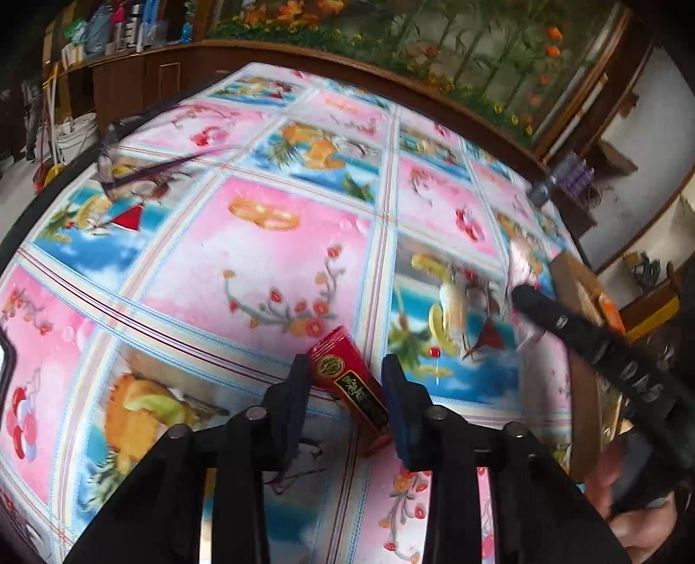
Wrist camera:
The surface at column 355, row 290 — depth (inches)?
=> Around 6.8 in.
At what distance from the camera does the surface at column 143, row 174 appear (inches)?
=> Approximately 6.5 in.
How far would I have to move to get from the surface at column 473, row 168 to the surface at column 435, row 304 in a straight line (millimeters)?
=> That's roughly 337 mm.
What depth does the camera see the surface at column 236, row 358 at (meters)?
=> About 0.126 m.
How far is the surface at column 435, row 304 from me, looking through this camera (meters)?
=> Maybe 0.188 m.
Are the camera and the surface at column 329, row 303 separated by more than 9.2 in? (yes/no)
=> No
